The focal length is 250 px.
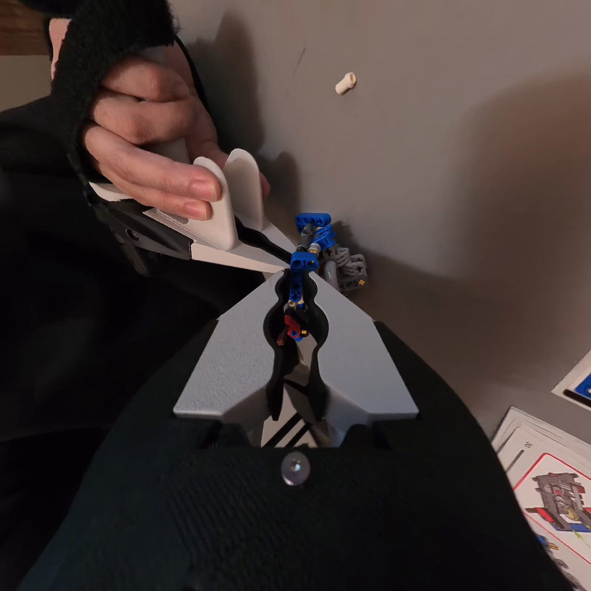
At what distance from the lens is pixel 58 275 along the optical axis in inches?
9.96

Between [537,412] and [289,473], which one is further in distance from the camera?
[537,412]

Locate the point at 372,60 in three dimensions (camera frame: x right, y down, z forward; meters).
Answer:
(0.036, -0.109, 0.115)

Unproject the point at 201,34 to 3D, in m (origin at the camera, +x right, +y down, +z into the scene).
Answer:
(-0.070, -0.196, 0.185)

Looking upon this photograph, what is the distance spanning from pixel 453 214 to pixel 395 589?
135mm

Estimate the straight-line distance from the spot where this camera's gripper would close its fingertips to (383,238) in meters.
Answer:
0.06

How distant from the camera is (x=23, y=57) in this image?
167.9 centimetres

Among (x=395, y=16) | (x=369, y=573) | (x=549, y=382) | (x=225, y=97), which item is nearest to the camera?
(x=369, y=573)

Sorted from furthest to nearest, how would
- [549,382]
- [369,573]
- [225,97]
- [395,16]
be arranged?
[225,97], [549,382], [395,16], [369,573]

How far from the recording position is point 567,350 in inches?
4.52

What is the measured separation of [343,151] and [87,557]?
0.18 m

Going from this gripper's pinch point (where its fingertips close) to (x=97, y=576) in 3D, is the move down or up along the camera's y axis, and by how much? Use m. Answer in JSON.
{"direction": "down", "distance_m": 0.057}

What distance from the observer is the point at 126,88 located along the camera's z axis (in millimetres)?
123

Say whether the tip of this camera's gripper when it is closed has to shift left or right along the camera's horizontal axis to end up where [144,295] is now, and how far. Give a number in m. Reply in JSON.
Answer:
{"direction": "left", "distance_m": 0.182}

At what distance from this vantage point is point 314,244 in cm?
15.6

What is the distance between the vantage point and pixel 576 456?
0.13m

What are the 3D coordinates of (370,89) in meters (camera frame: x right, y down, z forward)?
(0.037, -0.101, 0.122)

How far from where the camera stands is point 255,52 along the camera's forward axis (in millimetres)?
159

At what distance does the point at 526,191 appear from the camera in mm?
98

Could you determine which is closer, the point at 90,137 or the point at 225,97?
the point at 90,137

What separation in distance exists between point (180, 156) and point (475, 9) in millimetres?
153

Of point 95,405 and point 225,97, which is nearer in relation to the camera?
point 225,97

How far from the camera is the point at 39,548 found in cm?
21.8

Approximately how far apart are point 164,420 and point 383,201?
5.79 inches

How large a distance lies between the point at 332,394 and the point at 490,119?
119mm

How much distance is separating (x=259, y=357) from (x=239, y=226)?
0.395ft

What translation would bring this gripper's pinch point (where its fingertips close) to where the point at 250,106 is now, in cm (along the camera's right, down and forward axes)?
(-3.4, -12.8, 3.4)
